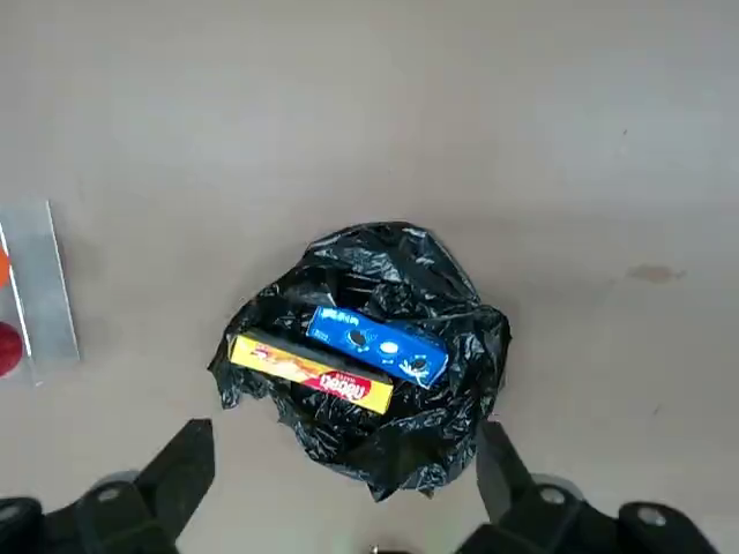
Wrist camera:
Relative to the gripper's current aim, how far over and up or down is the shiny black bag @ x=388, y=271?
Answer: right 2 cm / up 2 cm
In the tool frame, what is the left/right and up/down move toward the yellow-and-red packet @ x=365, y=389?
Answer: left 1 cm / down 13 cm
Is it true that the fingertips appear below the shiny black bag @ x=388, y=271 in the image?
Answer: yes
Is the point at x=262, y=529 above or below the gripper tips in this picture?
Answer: below
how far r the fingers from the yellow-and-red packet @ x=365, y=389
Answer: 40 cm
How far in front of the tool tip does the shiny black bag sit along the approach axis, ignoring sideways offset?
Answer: 36 cm
